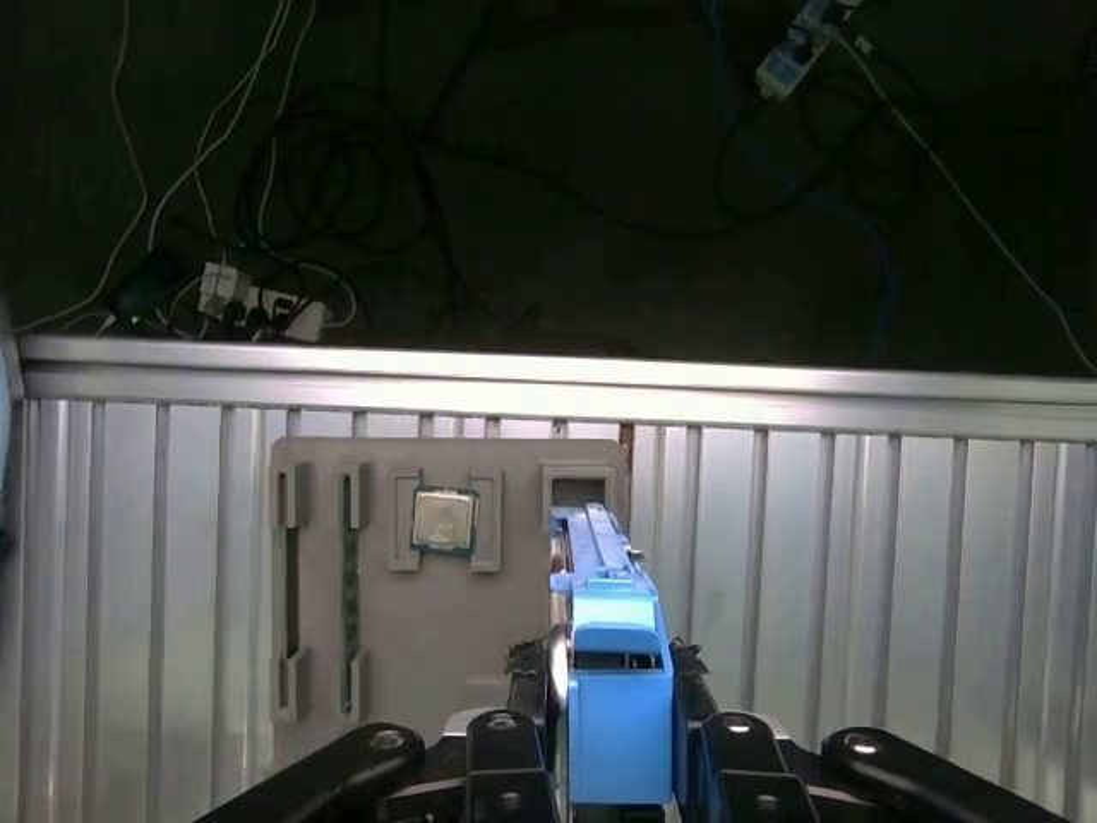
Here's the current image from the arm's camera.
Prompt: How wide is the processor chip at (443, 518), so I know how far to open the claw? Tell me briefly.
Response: The processor chip at (443, 518) is roughly 3.4 centimetres across.

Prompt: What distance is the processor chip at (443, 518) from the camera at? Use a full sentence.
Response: The depth at the processor chip at (443, 518) is 38.2 centimetres.

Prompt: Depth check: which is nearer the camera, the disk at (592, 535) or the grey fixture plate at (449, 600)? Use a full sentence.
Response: When the disk at (592, 535) and the grey fixture plate at (449, 600) are compared by distance to the camera, the closer is the disk.

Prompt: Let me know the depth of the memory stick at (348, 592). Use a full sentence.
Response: From the viewpoint of this photo, the memory stick at (348, 592) is 37.8 centimetres away.

